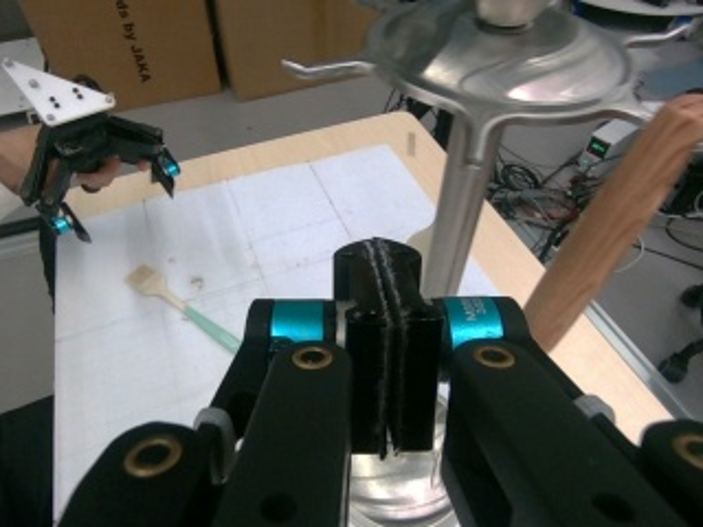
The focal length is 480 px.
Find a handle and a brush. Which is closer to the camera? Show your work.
Handle: at (622, 209), depth ≈ 13.8 cm
Brush: at (146, 279), depth ≈ 58.7 cm
Compare the depths: 13.8 < 58.7
Closer: handle
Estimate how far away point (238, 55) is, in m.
1.841
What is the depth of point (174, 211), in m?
0.670
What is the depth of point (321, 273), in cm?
59.2
